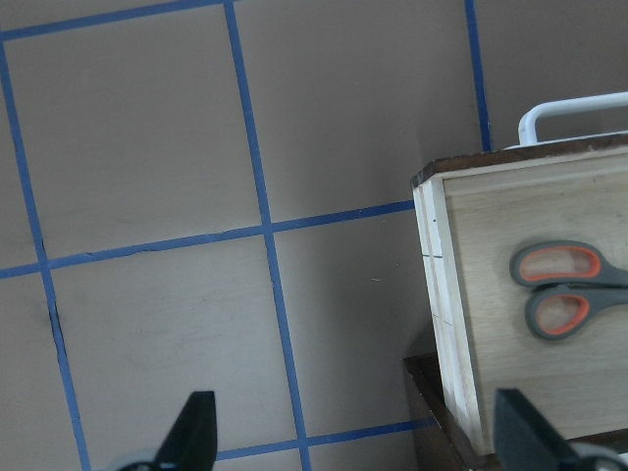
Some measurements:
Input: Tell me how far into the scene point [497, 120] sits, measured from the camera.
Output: 18.7 inches from the camera.
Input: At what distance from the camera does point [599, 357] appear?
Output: Point [599, 357] sits about 14.4 inches away.
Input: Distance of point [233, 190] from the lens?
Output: Depth: 18.9 inches.
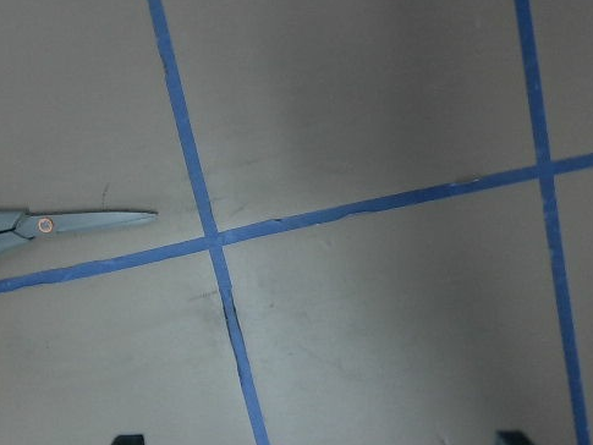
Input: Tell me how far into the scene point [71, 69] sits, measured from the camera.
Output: 15.9 inches from the camera.
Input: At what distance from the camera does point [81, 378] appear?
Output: Point [81, 378] sits about 17.2 inches away.
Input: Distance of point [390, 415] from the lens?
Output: Depth: 17.2 inches.
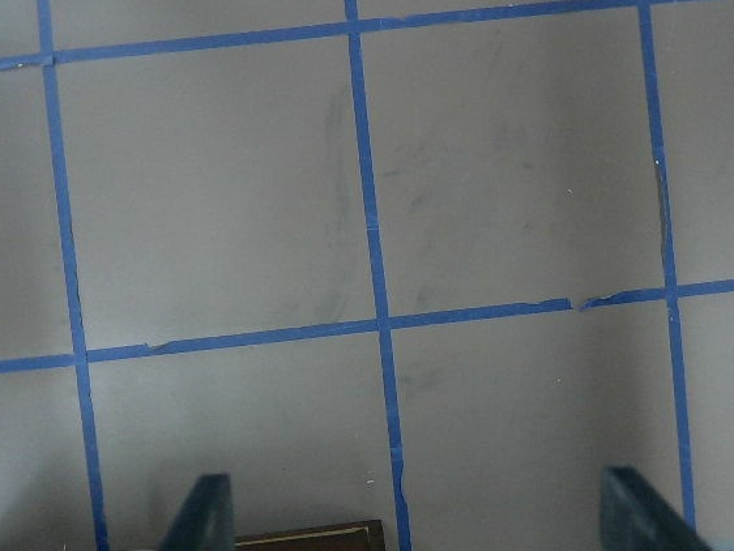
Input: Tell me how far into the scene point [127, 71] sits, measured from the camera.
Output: 18.8 inches from the camera.
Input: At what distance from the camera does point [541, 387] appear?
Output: Point [541, 387] sits about 19.7 inches away.
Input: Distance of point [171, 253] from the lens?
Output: Depth: 19.2 inches.
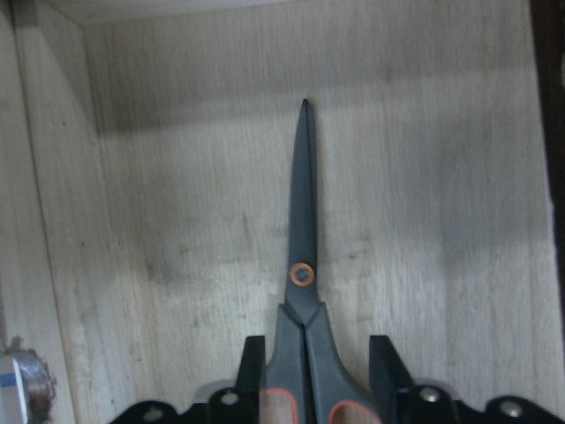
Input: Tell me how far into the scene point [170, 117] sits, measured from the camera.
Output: 7.7 inches from the camera.
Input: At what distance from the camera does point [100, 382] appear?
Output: Point [100, 382] sits about 6.9 inches away.
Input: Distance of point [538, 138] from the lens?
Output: Depth: 7.6 inches.
